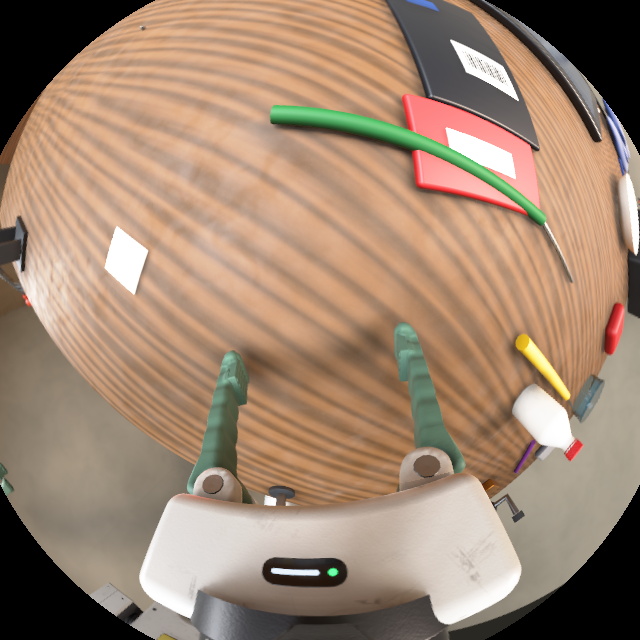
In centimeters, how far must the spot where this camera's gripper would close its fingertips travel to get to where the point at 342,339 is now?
2.6

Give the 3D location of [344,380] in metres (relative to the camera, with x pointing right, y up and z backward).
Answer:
(0.023, -0.058, -0.200)

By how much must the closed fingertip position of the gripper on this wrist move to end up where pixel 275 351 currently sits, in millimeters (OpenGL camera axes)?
(-38, 0, -13)

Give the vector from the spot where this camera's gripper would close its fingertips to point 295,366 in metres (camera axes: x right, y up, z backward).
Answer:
(-0.021, -0.014, -0.019)

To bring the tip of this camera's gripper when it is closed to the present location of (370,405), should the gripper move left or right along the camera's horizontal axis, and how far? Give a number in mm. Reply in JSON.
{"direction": "right", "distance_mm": 55}

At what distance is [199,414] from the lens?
21.4 cm

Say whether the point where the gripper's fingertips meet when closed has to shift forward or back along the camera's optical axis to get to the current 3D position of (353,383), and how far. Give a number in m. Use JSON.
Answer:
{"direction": "forward", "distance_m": 0.027}

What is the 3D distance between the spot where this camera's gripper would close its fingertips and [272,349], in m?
0.04

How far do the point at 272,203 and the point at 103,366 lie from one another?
31.5cm

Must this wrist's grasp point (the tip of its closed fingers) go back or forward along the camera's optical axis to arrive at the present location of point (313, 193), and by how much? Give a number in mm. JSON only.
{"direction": "back", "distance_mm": 29}

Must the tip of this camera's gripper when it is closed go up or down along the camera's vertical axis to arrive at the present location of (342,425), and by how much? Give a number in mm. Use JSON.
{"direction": "down", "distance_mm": 89}

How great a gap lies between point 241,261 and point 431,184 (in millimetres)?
166

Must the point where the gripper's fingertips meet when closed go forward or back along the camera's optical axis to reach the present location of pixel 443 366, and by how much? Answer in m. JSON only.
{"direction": "forward", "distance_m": 0.026}

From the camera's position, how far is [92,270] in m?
0.15

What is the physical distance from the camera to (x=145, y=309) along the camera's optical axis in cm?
17.0

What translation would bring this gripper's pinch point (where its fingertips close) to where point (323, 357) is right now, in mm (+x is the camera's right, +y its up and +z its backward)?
(5, -5, -16)

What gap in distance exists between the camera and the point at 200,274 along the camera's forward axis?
16.2 cm

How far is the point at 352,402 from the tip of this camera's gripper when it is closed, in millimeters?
75

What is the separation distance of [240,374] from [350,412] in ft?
0.41

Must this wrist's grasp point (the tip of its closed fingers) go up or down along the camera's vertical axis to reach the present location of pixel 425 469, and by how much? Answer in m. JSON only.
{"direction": "down", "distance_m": 0.020}
